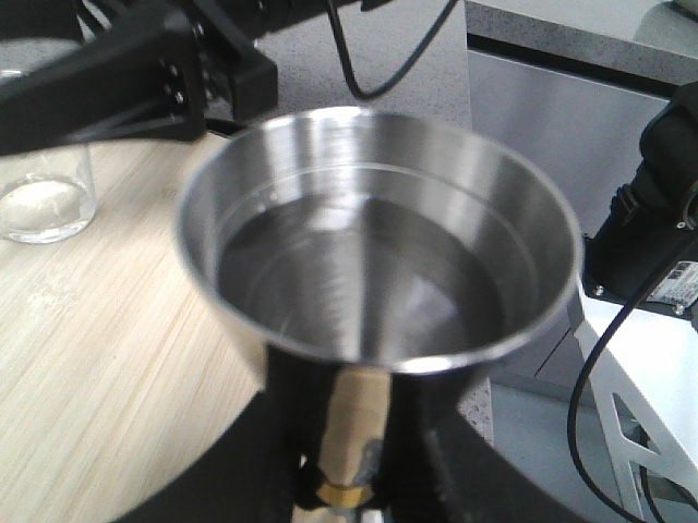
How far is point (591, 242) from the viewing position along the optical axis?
47.2 cm

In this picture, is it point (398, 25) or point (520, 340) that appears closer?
point (520, 340)

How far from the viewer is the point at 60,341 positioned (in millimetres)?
217

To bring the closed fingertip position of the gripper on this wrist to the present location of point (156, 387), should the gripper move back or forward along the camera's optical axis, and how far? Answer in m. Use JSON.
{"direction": "forward", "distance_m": 0.096}

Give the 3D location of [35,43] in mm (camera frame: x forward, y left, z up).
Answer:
(407, 236, 148)

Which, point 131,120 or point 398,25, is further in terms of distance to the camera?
point 398,25

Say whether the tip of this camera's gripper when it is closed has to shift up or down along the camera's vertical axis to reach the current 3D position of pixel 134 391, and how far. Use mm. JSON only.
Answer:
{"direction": "down", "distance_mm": 26}

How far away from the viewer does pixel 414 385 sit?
6.5 cm

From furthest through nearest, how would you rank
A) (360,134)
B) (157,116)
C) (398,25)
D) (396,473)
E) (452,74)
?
(398,25) → (452,74) → (157,116) → (360,134) → (396,473)

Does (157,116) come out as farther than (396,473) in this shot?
Yes

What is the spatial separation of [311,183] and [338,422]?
56mm

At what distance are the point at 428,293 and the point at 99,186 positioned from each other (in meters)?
0.221

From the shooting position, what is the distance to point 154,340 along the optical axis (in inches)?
8.94

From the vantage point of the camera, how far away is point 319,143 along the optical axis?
110 mm

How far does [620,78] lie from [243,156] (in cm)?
83.4

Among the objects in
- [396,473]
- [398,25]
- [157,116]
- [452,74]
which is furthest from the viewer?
[398,25]

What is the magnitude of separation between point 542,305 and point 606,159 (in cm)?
87.7

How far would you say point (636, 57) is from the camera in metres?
0.766

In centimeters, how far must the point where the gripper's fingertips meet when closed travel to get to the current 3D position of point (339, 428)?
4.3

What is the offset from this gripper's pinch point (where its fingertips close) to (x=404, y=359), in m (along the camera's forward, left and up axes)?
(0.003, -0.012, 0.006)

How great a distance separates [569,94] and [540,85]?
46 mm

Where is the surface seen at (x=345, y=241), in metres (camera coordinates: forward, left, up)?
(0.120, 0.001, 0.000)

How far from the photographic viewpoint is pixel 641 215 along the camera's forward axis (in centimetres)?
40.5

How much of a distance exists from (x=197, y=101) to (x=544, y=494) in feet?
0.588

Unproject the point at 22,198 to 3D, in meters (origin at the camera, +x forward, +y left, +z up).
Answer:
(0.254, 0.153, 0.019)

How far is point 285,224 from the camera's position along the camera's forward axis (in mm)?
115

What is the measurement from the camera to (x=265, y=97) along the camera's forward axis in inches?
8.27
